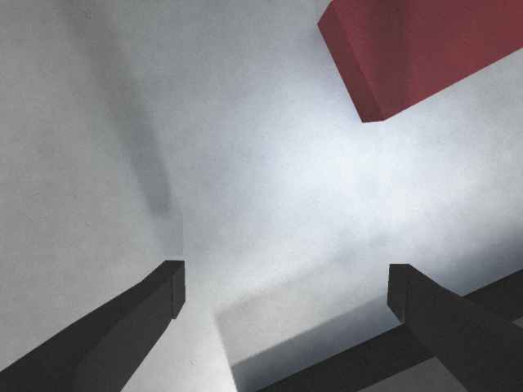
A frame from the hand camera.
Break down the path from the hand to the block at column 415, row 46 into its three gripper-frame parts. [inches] Right: 2.0 inches, then up: 4.1 inches, then back: 0.3 inches
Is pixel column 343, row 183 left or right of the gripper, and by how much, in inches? Right: 1.2 inches
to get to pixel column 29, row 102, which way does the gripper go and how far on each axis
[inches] Left: 4.8 inches, then up: 3.3 inches, then forward: 0.5 inches
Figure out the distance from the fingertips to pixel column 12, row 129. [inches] 5.9 inches
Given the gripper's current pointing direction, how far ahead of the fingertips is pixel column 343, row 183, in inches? 0.8 inches
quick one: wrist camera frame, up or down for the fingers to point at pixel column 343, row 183 Up
